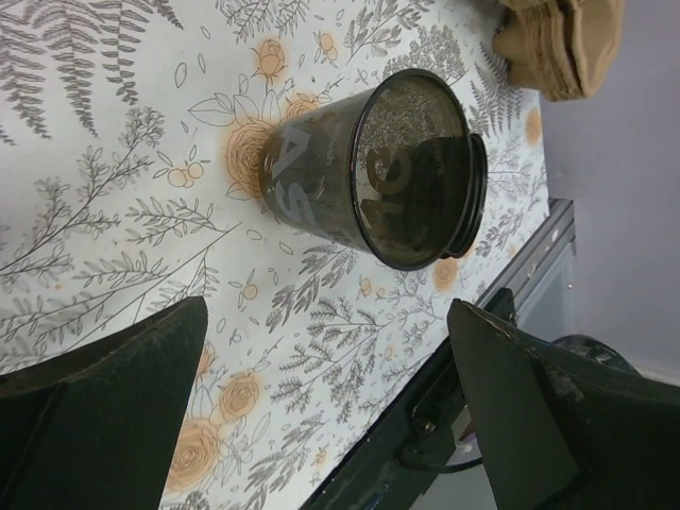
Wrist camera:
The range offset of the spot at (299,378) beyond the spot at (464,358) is 15.2 cm.
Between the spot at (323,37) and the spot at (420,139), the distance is 10.3 cm.
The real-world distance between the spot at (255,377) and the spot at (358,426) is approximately 11.9 cm.
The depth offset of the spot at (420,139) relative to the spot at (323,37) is -4.7 cm.
